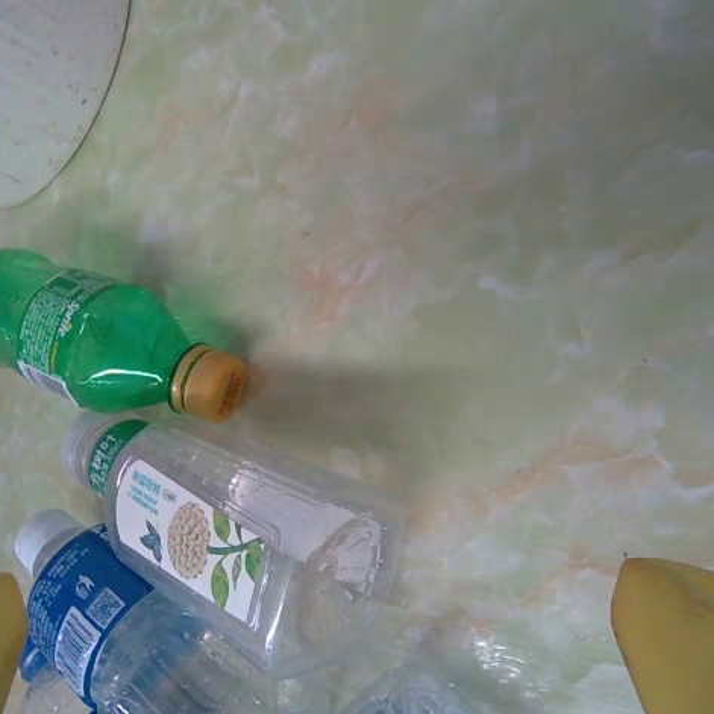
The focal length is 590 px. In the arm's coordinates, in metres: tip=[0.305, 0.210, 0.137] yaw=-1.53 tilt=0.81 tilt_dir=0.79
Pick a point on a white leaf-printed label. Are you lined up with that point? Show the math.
White leaf-printed label: at (243, 548)
Going straight down, the gripper lands at: (537, 509)
Gap right in the picture ≈ -0.068 m
Gap up in the picture ≈ -0.007 m
Picture right, in the arm's axes = (cos(yaw), sin(yaw)) = (cos(-1.53), sin(-1.53)) = (0.041, -0.999)
Picture up, in the arm's axes = (-sin(yaw), cos(yaw)) = (0.999, 0.041)
Move = gap right * picture right + gap up * picture up = -0.068 * (0.041, -0.999) + (-0.007) * (0.999, 0.041) = (-0.010, 0.068) m
New position = tip + move = (0.305, 0.210) + (-0.010, 0.068) = (0.295, 0.278) m
Length of the move = sqrt((-0.010)^2 + 0.068^2) = 0.069 m
Lined up (within 0.02 m)? 0.069 >= 0.02, so no
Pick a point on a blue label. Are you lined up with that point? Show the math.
Blue label: at (82, 622)
Going straight down, the gripper lands at: (537, 509)
Gap right in the picture ≈ -0.154 m
Gap up in the picture ≈ -0.043 m
Picture right, in the arm's axes = (cos(yaw), sin(yaw)) = (cos(-1.53), sin(-1.53)) = (0.041, -0.999)
Picture up, in the arm's axes = (-sin(yaw), cos(yaw)) = (0.999, 0.041)
Move = gap right * picture right + gap up * picture up = -0.154 * (0.041, -0.999) + (-0.043) * (0.999, 0.041) = (-0.049, 0.152) m
New position = tip + move = (0.305, 0.210) + (-0.049, 0.152) = (0.256, 0.362) m
Length of the move = sqrt((-0.049)^2 + 0.152^2) = 0.160 m
Lined up (within 0.02 m)? 0.160 >= 0.02, so no
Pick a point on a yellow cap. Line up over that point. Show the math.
Yellow cap: at (216, 385)
Going straight down, the gripper lands at: (537, 509)
Gap right in the picture ≈ -0.115 m
Gap up in the picture ≈ 0.048 m
Picture right, in the arm's axes = (cos(yaw), sin(yaw)) = (cos(-1.53), sin(-1.53)) = (0.041, -0.999)
Picture up, in the arm's axes = (-sin(yaw), cos(yaw)) = (0.999, 0.041)
Move = gap right * picture right + gap up * picture up = -0.115 * (0.041, -0.999) + 0.048 * (0.999, 0.041) = (0.043, 0.117) m
New position = tip + move = (0.305, 0.210) + (0.043, 0.117) = (0.348, 0.327) m
Length of the move = sqrt(0.043^2 + 0.117^2) = 0.125 m
Already lined up (within 0.02 m)? 0.125 >= 0.02, so no
